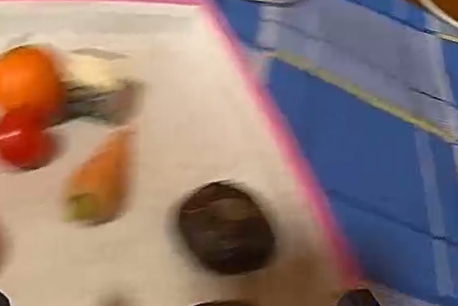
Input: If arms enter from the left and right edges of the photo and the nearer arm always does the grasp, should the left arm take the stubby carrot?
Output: Yes.
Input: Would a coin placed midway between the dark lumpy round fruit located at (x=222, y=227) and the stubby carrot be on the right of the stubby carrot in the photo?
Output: Yes.
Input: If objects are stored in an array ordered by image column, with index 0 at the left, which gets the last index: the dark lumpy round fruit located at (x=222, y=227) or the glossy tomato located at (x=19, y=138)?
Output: The dark lumpy round fruit.
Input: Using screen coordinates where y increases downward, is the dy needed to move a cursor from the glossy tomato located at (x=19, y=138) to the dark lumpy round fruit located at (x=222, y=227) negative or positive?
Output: Positive.
